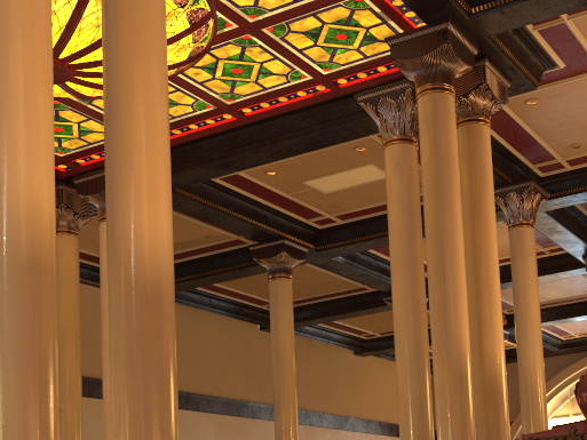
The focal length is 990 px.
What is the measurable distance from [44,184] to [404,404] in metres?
5.55

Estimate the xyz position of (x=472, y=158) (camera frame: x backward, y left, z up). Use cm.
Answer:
(-1006, -175, 62)

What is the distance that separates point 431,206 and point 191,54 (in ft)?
9.11

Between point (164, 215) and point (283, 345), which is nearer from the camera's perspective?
point (164, 215)

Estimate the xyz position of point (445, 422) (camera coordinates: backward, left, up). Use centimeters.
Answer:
(-857, -133, -175)

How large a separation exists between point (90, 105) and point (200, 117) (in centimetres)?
116

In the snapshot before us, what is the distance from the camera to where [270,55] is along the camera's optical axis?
1072cm

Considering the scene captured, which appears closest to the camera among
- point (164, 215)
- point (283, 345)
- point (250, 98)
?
point (164, 215)

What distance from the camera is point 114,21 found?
6.06m

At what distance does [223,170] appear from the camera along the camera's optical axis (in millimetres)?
12813

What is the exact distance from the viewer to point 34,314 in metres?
4.85

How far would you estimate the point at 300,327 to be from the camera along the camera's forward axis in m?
21.1

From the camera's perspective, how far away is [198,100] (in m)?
11.7

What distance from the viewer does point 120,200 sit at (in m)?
5.73

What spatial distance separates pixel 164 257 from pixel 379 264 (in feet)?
39.7

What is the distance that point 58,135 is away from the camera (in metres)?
12.5

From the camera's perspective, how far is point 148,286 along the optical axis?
557cm

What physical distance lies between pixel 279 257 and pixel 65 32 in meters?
6.70

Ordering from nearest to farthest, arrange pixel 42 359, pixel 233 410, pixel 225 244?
pixel 42 359, pixel 225 244, pixel 233 410

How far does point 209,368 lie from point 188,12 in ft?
36.3

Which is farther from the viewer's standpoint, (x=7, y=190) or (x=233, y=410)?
(x=233, y=410)

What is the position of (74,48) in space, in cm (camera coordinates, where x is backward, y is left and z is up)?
(-945, 184, 139)
